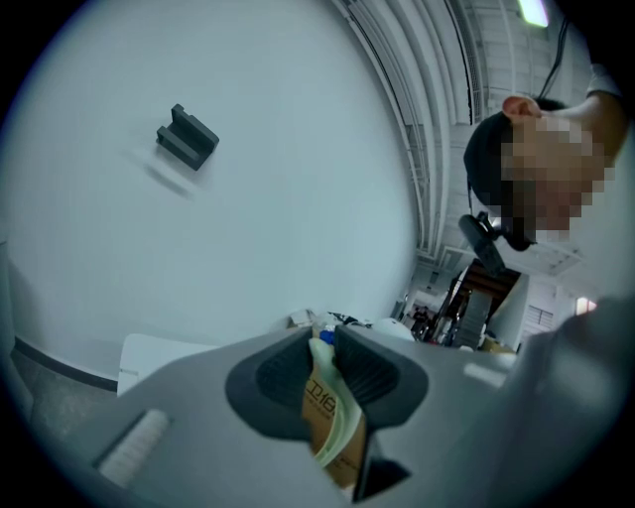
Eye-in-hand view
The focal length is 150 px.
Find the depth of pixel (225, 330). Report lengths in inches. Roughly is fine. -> Approximately 22 inches
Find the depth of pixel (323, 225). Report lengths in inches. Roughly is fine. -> Approximately 33 inches
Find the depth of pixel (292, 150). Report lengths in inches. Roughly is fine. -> Approximately 23 inches
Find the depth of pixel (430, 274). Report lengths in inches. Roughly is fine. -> Approximately 158 inches
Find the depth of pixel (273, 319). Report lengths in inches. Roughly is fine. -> Approximately 29 inches
